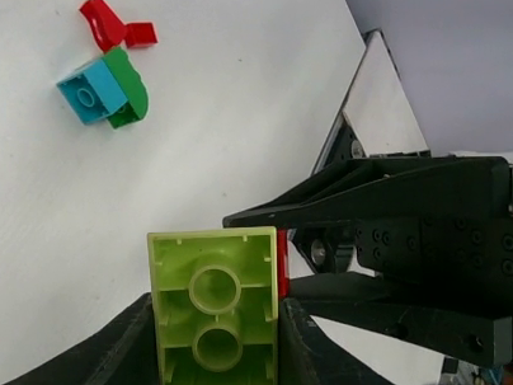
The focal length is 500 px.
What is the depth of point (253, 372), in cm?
13.1
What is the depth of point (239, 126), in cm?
46.8
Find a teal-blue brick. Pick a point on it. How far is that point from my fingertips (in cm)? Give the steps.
Where the fingertips would meet: at (216, 307), depth ≈ 14.9 cm
Teal-blue brick: at (92, 89), depth ≈ 31.7 cm
Ahead = object depth − fingertip depth = 31.7 − 14.9 = 16.8 cm
Right of the fingertips ≈ -8.6 cm
Down from the fingertips ≈ -12.0 cm
Straight-line distance = √(ahead² + right² + down²) = √(16.8² + (-8.6)² + (-12.0)²) = 22.4 cm
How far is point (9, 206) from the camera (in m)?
0.297
